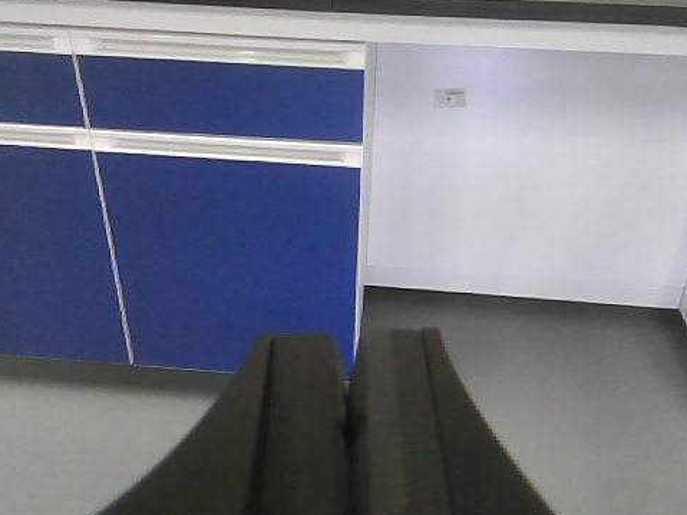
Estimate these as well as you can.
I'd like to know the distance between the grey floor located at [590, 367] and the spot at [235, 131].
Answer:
Approx. 81.4 cm.
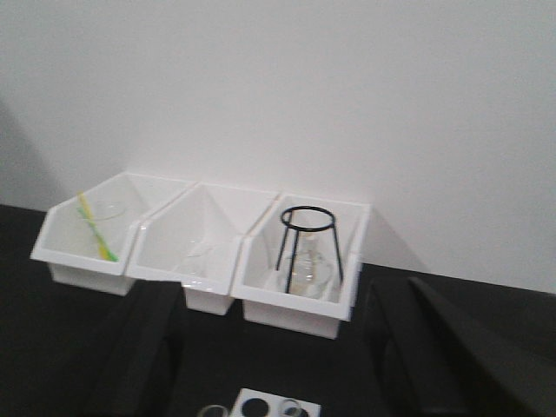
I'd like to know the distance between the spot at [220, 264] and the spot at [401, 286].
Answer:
Approx. 64.8 cm.
